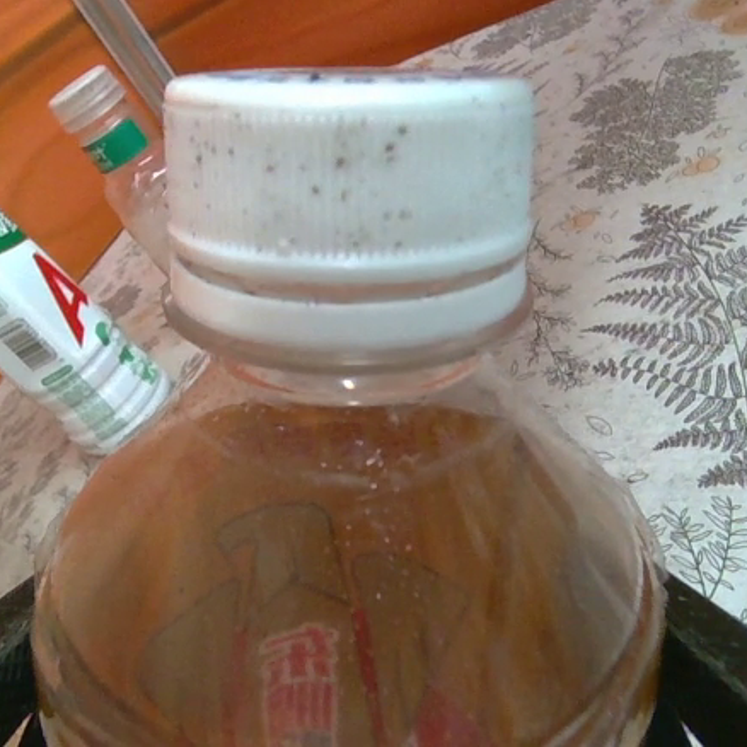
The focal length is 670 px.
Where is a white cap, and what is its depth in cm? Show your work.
Position in the image: (94, 91)
Endpoints: (58, 119), (115, 78)
Apparent size = √((115 − 58)² + (119 − 78)²) = 70 px
Physical size ≈ 3.9 cm
Depth = focal length × physical size / apparent size = 670 × 3.9 / 70 = 37.3 cm
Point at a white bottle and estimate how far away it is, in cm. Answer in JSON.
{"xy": [0, 290], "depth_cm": 32.0}
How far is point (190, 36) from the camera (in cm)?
74.3
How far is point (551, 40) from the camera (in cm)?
49.9
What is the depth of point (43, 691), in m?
0.068
